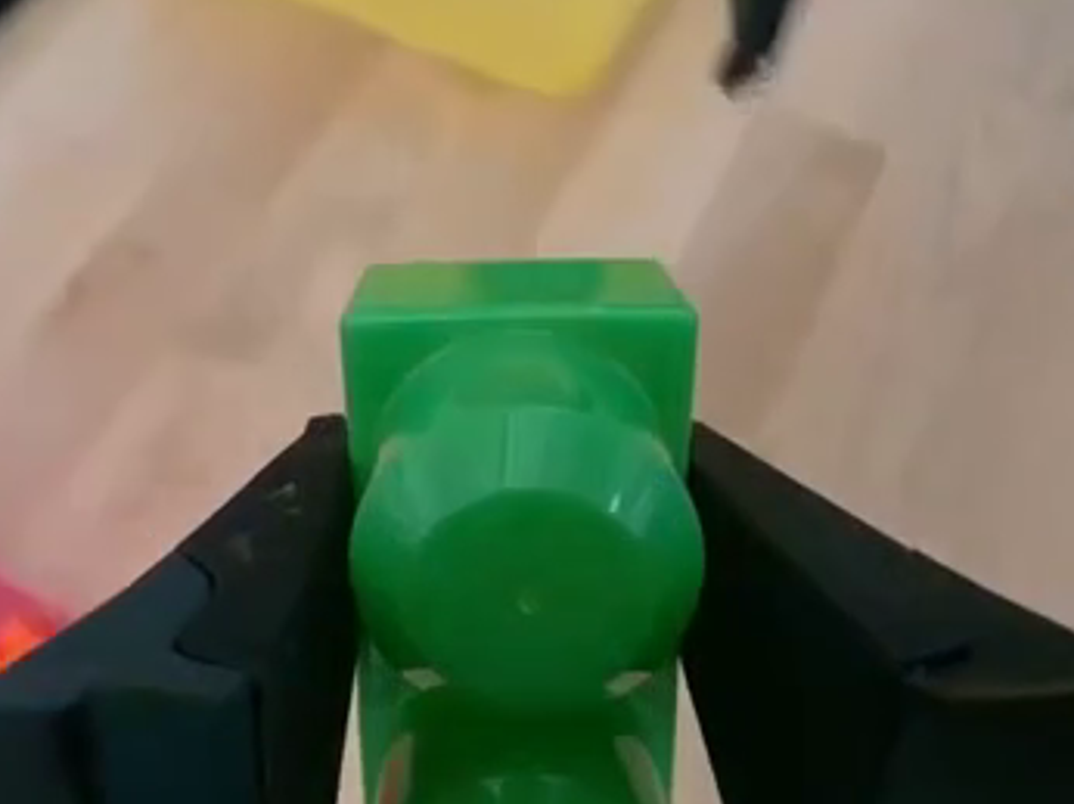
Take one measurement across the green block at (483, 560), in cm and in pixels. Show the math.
Physical size ≈ 2.9 cm
Endpoints: (351, 564), (702, 555)
Apparent size = √((702 − 351)² + (564 − 555)²) = 351 px
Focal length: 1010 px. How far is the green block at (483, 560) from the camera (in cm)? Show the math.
Distance = focal length × physical size / apparent size = 1010 × 2.9 / 351 = 8.3 cm
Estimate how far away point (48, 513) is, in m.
0.33
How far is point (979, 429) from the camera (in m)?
0.31
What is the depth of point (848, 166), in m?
0.36
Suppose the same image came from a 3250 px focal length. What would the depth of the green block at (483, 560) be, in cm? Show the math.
Distance = focal length × physical size / apparent size = 3250 × 2.9 / 351 = 26.9 cm
